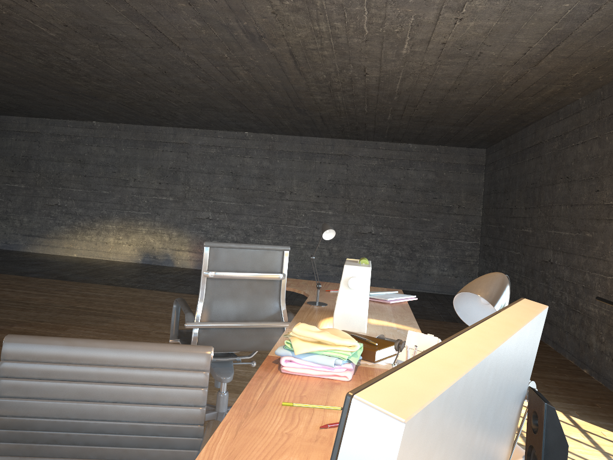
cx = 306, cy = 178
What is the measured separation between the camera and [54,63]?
5.61 meters

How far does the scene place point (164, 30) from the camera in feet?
13.7

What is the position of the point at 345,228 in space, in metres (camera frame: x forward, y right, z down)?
(9.50, 0.69, 0.90)

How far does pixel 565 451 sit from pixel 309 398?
81cm

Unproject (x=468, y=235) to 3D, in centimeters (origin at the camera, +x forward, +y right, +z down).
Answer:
(925, 284, 100)

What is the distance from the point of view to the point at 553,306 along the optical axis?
5478 mm

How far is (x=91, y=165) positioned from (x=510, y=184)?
7.49 m

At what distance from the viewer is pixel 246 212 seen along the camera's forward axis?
9722 mm

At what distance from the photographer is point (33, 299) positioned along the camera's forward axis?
5.60m

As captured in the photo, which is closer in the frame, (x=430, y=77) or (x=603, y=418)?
(x=603, y=418)

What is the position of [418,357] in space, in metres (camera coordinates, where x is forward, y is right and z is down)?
(0.33, 0.07, 0.11)

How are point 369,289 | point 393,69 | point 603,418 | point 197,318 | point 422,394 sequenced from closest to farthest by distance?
point 422,394 → point 369,289 → point 197,318 → point 603,418 → point 393,69

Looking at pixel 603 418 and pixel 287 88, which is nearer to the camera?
pixel 603 418

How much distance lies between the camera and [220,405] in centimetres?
273

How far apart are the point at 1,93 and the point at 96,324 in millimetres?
4789

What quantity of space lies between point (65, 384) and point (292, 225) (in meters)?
8.41

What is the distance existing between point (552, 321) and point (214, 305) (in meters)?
4.27

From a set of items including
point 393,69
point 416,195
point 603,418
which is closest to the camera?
point 603,418

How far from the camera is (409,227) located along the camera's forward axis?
938 centimetres

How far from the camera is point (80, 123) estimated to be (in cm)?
1020

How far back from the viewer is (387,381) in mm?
280

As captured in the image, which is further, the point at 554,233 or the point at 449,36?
the point at 554,233

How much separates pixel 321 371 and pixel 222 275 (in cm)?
113
